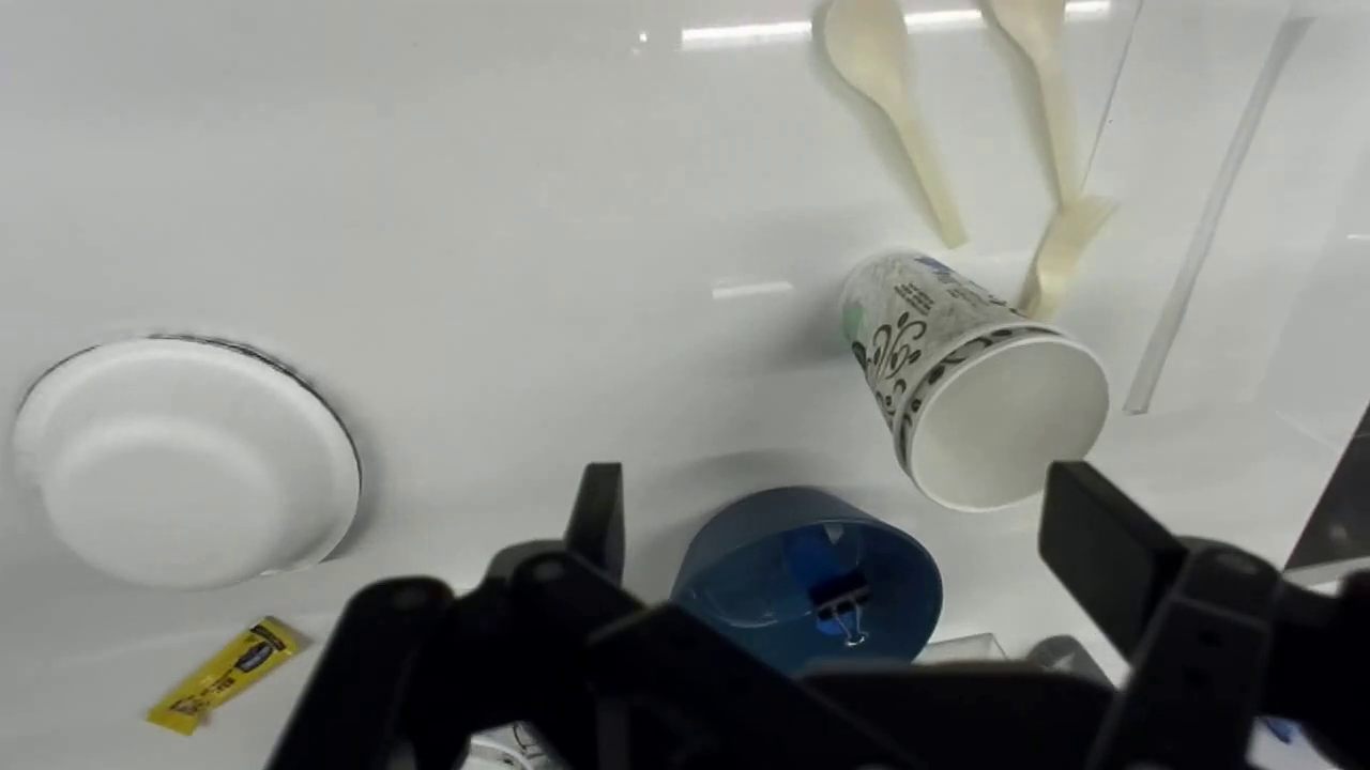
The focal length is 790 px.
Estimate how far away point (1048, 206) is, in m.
0.410
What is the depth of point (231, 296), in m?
0.358
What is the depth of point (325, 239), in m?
0.352
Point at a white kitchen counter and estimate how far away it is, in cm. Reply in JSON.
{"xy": [483, 236], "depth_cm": 36.5}
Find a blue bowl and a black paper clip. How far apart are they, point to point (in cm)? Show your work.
Blue bowl: pixel (740, 541), depth ≈ 41.6 cm
Black paper clip: pixel (839, 596), depth ≈ 44.6 cm
Difference in the image plane ≈ 6.9 cm
Depth difference = 44.6 − 41.6 = 3.0 cm
Distance = √(difference in the image plane² + depth difference²) = √(6.9² + 3.0²) = 7.5 cm
